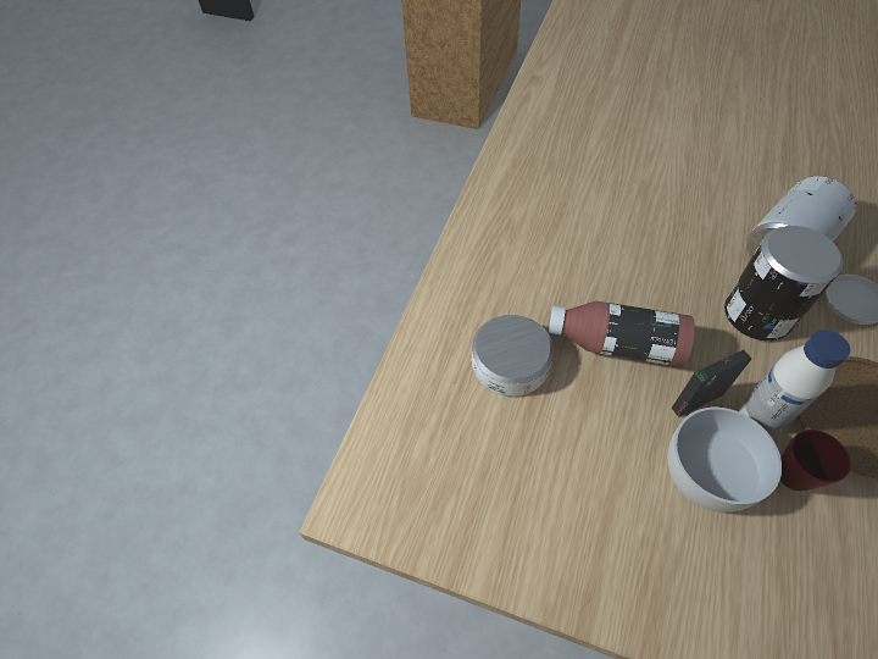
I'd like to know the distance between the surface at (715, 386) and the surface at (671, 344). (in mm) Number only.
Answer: 57
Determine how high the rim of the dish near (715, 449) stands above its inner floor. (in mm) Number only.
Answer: 35
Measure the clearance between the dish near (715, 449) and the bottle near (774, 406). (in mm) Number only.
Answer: 15
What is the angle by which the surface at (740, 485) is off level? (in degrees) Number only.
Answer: 0
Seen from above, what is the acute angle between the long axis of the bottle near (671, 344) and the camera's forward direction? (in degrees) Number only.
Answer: 74
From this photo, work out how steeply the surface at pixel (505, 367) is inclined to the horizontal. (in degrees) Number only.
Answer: 0
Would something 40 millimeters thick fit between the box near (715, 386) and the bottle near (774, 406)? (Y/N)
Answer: N
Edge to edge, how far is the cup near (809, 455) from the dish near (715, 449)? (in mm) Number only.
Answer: 5
